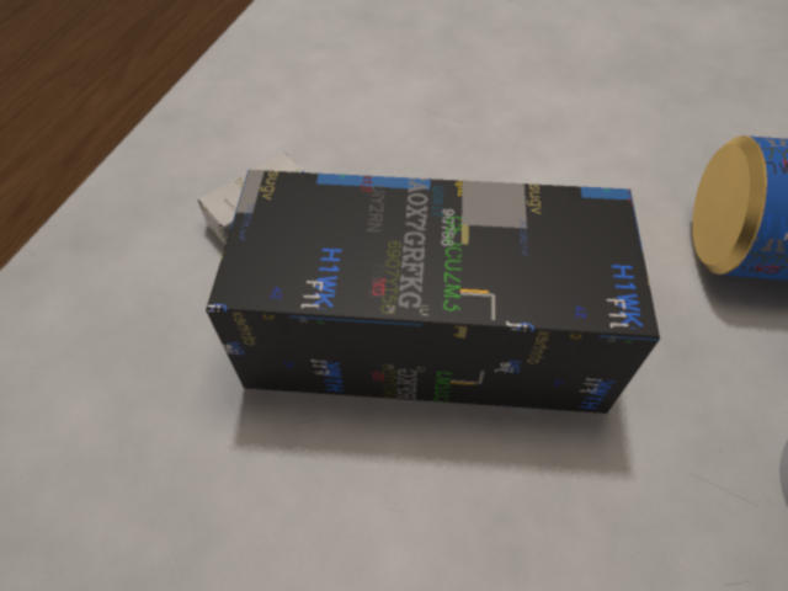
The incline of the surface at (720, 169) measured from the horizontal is 90 deg.
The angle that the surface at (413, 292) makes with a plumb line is 90 deg.
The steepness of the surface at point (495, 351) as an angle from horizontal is 90 deg.
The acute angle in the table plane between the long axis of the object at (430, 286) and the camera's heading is 85 deg.
